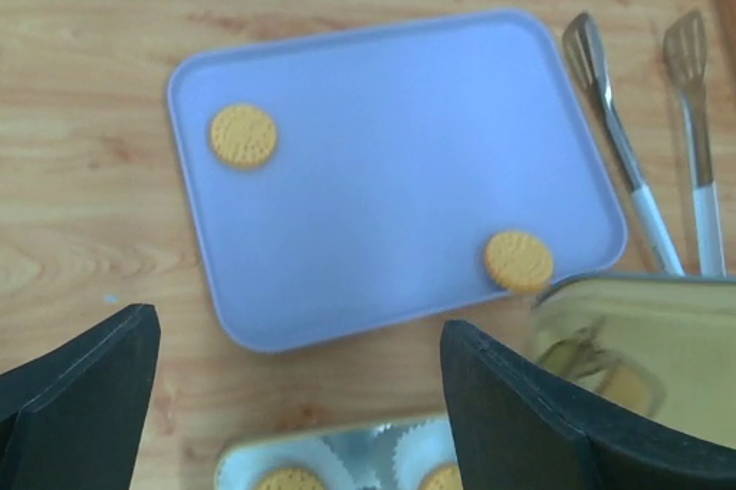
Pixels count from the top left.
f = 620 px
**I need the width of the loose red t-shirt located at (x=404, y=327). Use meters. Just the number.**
not in frame

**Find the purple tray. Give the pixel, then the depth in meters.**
(x=398, y=173), 0.454 m

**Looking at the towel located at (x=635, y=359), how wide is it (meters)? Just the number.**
not in the image

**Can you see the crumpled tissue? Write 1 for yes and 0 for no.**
0

